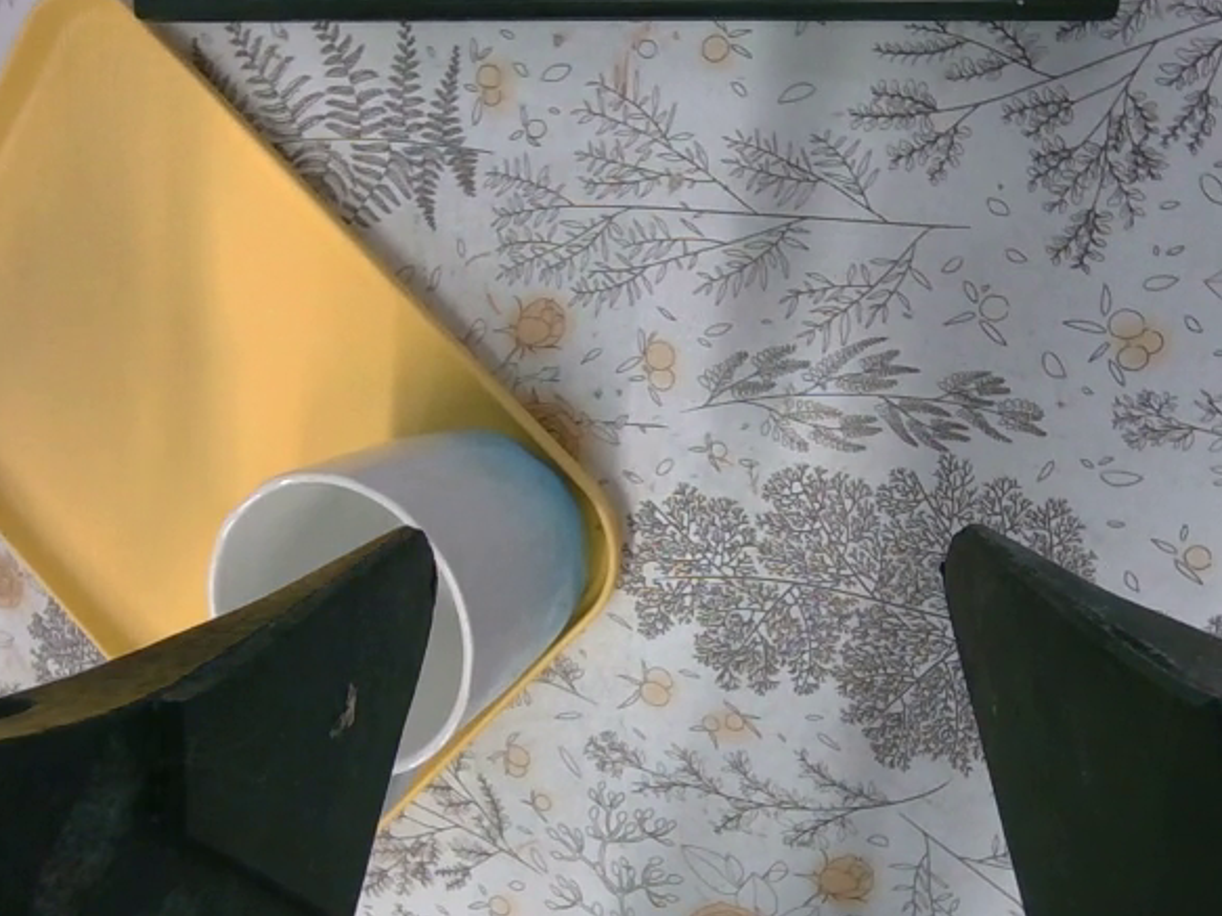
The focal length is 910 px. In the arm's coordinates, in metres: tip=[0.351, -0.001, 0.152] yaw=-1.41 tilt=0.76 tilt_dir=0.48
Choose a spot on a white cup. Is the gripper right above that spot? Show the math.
White cup: pixel (460, 487)
Spot straight below the gripper: (829, 420)
Error right in the picture ≈ -0.096 m
Error up in the picture ≈ -0.014 m
Picture right, in the arm's axes = (cos(yaw), sin(yaw)) = (cos(-1.41), sin(-1.41)) = (0.160, -0.987)
Picture up, in the arm's axes = (-sin(yaw), cos(yaw)) = (0.987, 0.160)
Move = error right × picture right + error up × picture up = -0.096 × (0.160, -0.987) + (-0.014) × (0.987, 0.160) = (-0.029, 0.093) m
Goal = tip + move = (0.351, -0.001) + (-0.029, 0.093) = (0.322, 0.092) m
Distance to move = √((-0.029)² + 0.093²) = 0.097 m
Lined up (within 0.02 m)? 0.097 ≥ 0.02, so no
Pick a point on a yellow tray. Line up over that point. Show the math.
Yellow tray: pixel (151, 336)
Spot straight below the gripper: (829, 420)
Error right in the picture ≈ -0.271 m
Error up in the picture ≈ 0.025 m
Picture right, in the arm's axes = (cos(yaw), sin(yaw)) = (cos(-1.41), sin(-1.41)) = (0.160, -0.987)
Picture up, in the arm's axes = (-sin(yaw), cos(yaw)) = (0.987, 0.160)
Move = error right × picture right + error up × picture up = -0.271 × (0.160, -0.987) + 0.025 × (0.987, 0.160) = (-0.019, 0.271) m
Goal = tip + move = (0.351, -0.001) + (-0.019, 0.271) = (0.332, 0.270) m
Distance to move = √((-0.019)² + 0.271²) = 0.272 m
Lined up before moving (within 0.02 m)? 0.272 ≥ 0.02, so no
